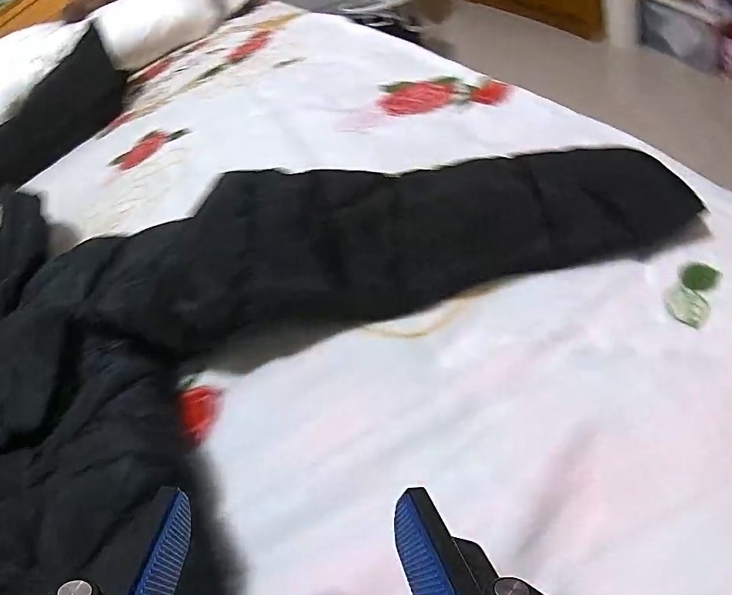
Query: the depth at point (x=400, y=168) (inches)?
Result: approximately 16.0 inches
Query: Point (x=127, y=453) — depth (inches)?
Result: approximately 7.6 inches
Query: camera to the rose-print bed seen at (x=561, y=418) distance pls
Report lengths in inches.
Result: approximately 7.3 inches
Query: Roughly how far is point (x=400, y=168) from the rose-print bed seen at (x=561, y=418) in the actual scene (inches)?
Result: approximately 10.9 inches
Query: Between point (x=630, y=463) and point (x=155, y=332), which is further from where the shot was taken?
Result: point (x=155, y=332)
Query: Determine whether point (x=573, y=142) is located at a distance greater than 34 inches from the camera. (Y/N)
Result: N
Query: Along the viewing direction, how far away is point (x=191, y=131) (inches)?
Result: approximately 24.3 inches
